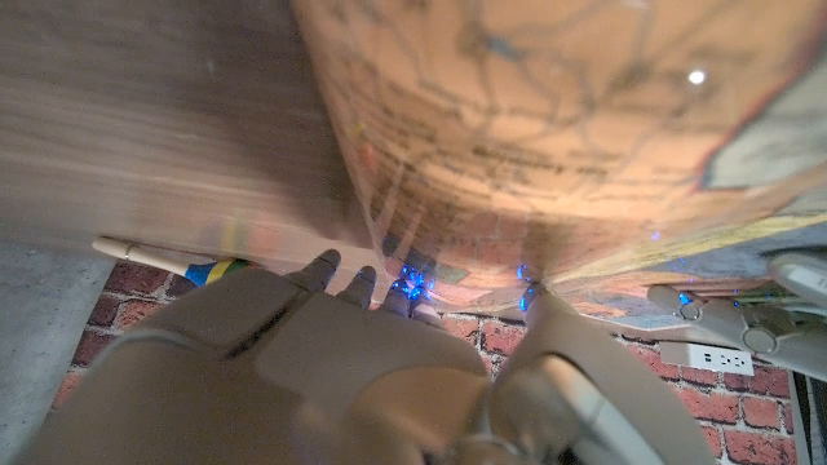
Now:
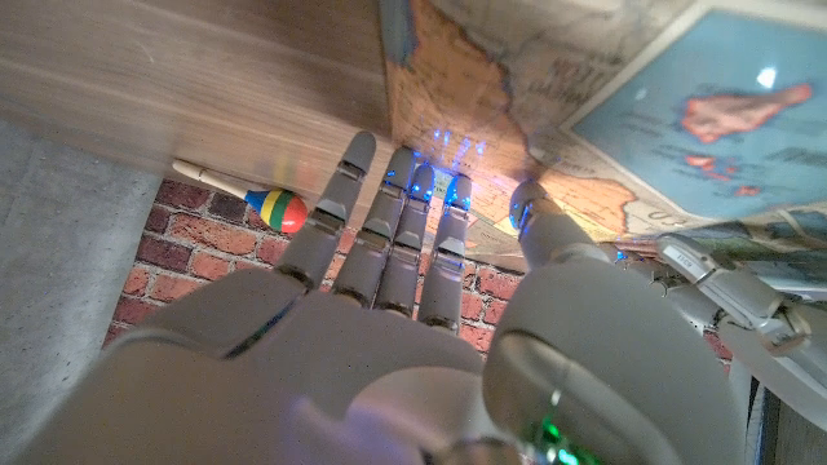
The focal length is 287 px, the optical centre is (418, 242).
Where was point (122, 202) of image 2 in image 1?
[65, 294]
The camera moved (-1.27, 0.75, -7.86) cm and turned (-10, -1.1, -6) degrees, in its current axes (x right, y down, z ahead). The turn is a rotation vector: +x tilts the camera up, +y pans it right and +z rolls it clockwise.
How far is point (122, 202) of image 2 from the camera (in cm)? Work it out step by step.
Match in image 1: (65, 294)
Lens distortion: small
With the camera's turn undone = (65, 294) rotated by (10, 1.1, 6) degrees = (79, 207)
Disparity in x = 79 - 122 = -43 px
Pixels from centre = 79 - 418 = -339 px
Depth = (focal length * move right - pixels from centre * move ahead) / disparity = (287 * (-1.27) - (-339) * (-7.86)) / (-43) = (-364.49 - 2664.54) / (-43) = -3029.03 / (-43) = 70.4 cm
